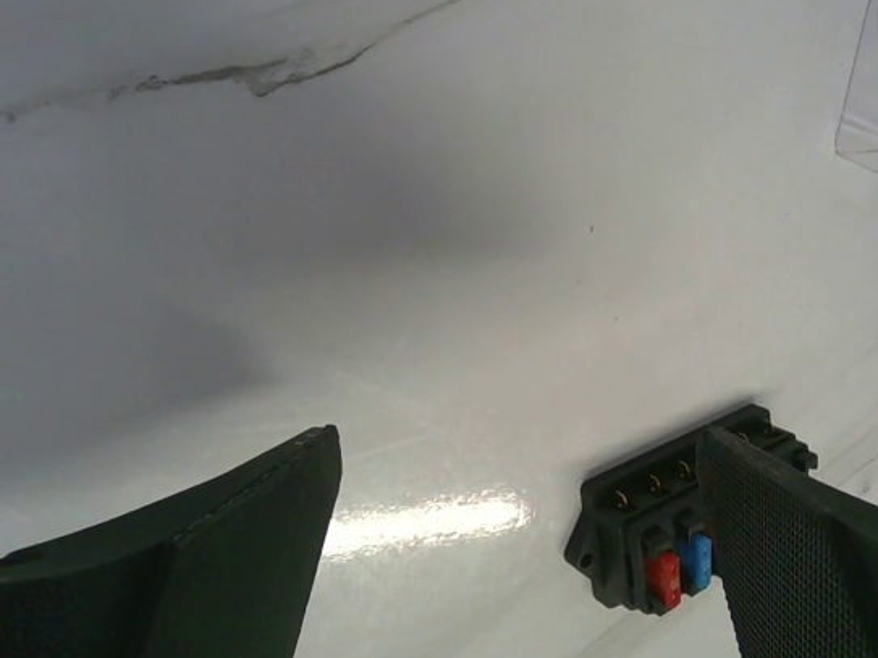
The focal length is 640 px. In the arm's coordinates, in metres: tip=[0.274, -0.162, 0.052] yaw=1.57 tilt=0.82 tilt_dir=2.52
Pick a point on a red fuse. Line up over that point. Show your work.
Red fuse: at (663, 569)
Spot straight below the gripper: (418, 390)
Error right in the image ≈ 0.068 m
Error up in the image ≈ -0.063 m
Image right, in the arm's axes = (cos(yaw), sin(yaw)) = (cos(1.57), sin(1.57)) = (0.001, 1.000)
Image up, in the arm's axes = (-sin(yaw), cos(yaw)) = (-1.000, 0.001)
Move = error right × image right + error up × image up = 0.068 × (0.001, 1.000) + (-0.063) × (-1.000, 0.001) = (0.063, 0.068) m
Goal = tip + move = (0.274, -0.162) + (0.063, 0.068) = (0.337, -0.094) m
Length of the move = √(0.063² + 0.068²) = 0.093 m
Lined up before moving (within 0.02 m)? 0.093 ≥ 0.02, so no
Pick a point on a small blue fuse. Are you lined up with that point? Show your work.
Small blue fuse: at (696, 553)
Spot straight below the gripper: (418, 390)
Error right in the image ≈ 0.082 m
Error up in the image ≈ -0.060 m
Image right, in the arm's axes = (cos(yaw), sin(yaw)) = (cos(1.57), sin(1.57)) = (0.001, 1.000)
Image up, in the arm's axes = (-sin(yaw), cos(yaw)) = (-1.000, 0.001)
Move = error right × image right + error up × image up = 0.082 × (0.001, 1.000) + (-0.060) × (-1.000, 0.001) = (0.060, 0.082) m
Goal = tip + move = (0.274, -0.162) + (0.060, 0.082) = (0.334, -0.080) m
Length of the move = √(0.060² + 0.082²) = 0.102 m
Lined up (within 0.02 m)? 0.102 ≥ 0.02, so no
